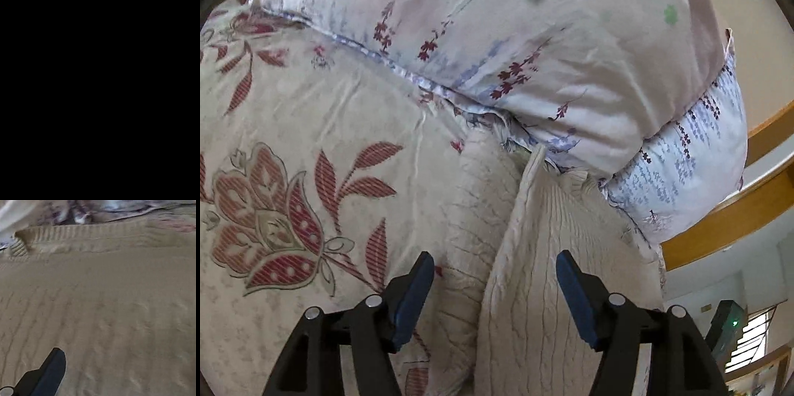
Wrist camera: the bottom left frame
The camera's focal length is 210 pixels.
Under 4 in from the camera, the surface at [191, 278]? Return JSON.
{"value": false}

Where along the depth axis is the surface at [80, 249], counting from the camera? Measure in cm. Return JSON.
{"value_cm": 23.5}

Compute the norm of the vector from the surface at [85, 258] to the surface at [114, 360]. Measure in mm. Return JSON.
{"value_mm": 120}

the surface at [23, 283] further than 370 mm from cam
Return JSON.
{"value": false}

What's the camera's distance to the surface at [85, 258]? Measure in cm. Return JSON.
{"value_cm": 22.6}

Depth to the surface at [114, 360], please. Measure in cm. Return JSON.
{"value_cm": 15.2}

